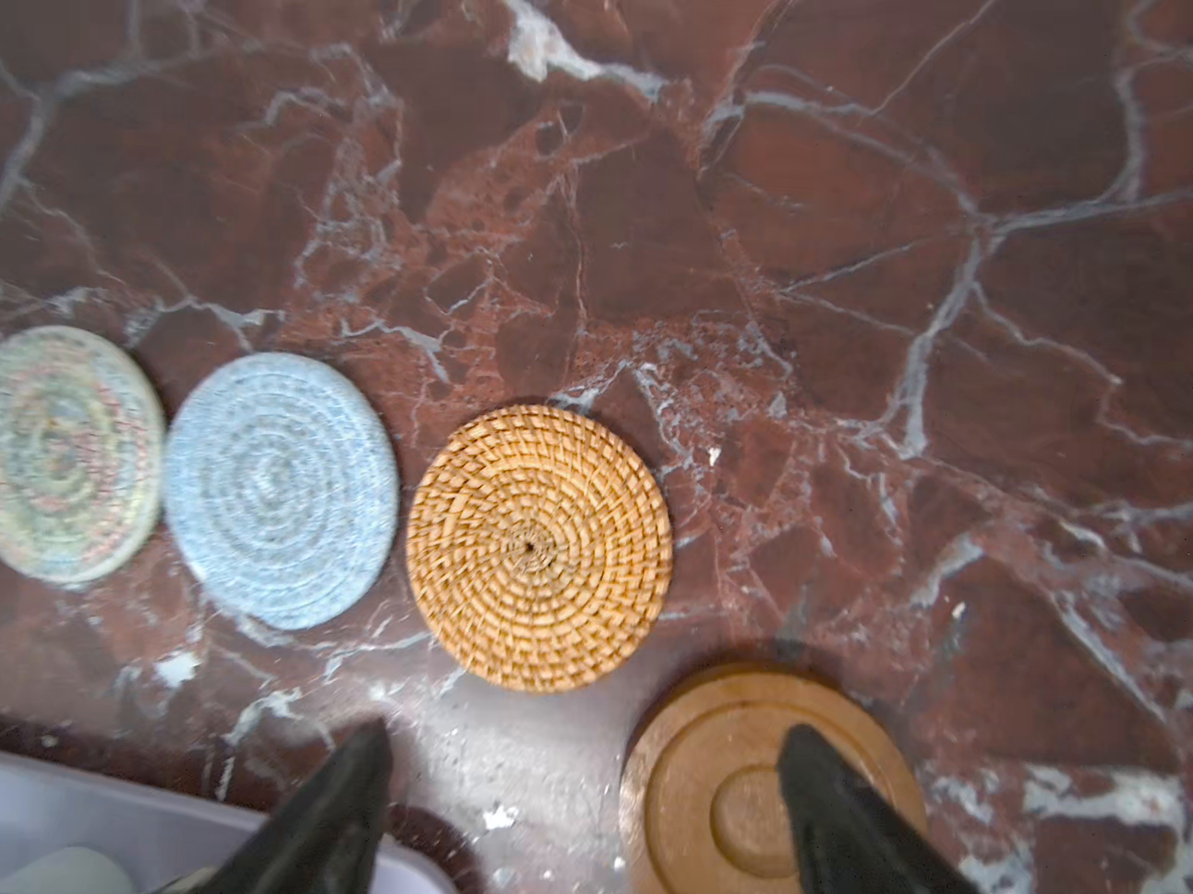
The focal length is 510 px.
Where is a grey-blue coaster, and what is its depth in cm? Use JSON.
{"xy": [282, 481], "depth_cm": 21.4}
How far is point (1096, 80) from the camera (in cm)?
17.6
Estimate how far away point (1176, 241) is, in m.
0.17
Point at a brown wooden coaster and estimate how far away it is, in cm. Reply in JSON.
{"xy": [704, 814], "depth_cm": 19.3}
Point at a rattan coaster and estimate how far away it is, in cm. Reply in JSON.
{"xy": [538, 541], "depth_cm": 20.2}
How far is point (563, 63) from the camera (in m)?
0.20
